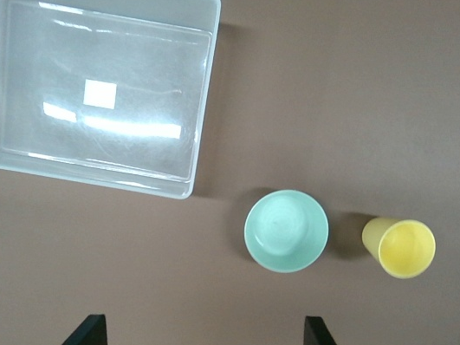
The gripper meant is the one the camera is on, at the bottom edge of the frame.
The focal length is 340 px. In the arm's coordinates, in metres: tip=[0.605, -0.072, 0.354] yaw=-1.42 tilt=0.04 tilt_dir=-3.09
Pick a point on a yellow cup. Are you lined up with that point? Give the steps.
Yellow cup: pixel (401, 244)
Spot straight below the gripper: (220, 221)
Gap right in the image ≈ 0.267 m
Gap up in the image ≈ -0.038 m
Image right, in the arm's axes = (cos(yaw), sin(yaw)) = (cos(-1.42), sin(-1.42)) = (0.150, -0.989)
Image up, in the arm's axes = (-sin(yaw), cos(yaw)) = (0.989, 0.150)
Move = gap right × image right + gap up × image up = 0.267 × (0.150, -0.989) + (-0.038) × (0.989, 0.150) = (0.002, -0.270) m
Goal = tip + move = (0.605, -0.072) + (0.002, -0.270) = (0.607, -0.342) m
Distance to move = √(0.002² + (-0.270)²) = 0.270 m
Lined up (within 0.02 m)? 0.270 ≥ 0.02, so no
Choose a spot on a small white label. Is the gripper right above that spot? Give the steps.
Small white label: pixel (99, 92)
Spot straight below the gripper: (220, 221)
Gap right in the image ≈ -0.170 m
Gap up in the image ≈ 0.193 m
Image right, in the arm's axes = (cos(yaw), sin(yaw)) = (cos(-1.42), sin(-1.42)) = (0.150, -0.989)
Image up, in the arm's axes = (-sin(yaw), cos(yaw)) = (0.989, 0.150)
Move = gap right × image right + gap up × image up = -0.170 × (0.150, -0.989) + 0.193 × (0.989, 0.150) = (0.165, 0.197) m
Goal = tip + move = (0.605, -0.072) + (0.165, 0.197) = (0.770, 0.125) m
Distance to move = √(0.165² + 0.197²) = 0.257 m
Lined up (within 0.02 m)? 0.257 ≥ 0.02, so no
